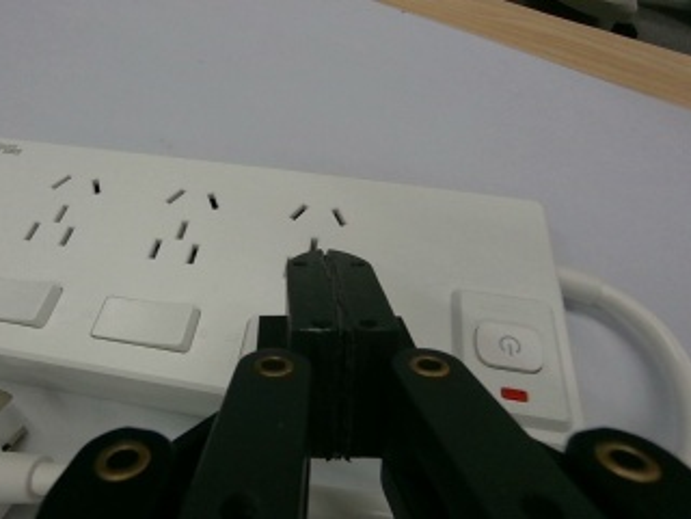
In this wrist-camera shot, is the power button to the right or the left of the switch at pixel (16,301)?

Right.

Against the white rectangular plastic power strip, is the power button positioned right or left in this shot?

Right.

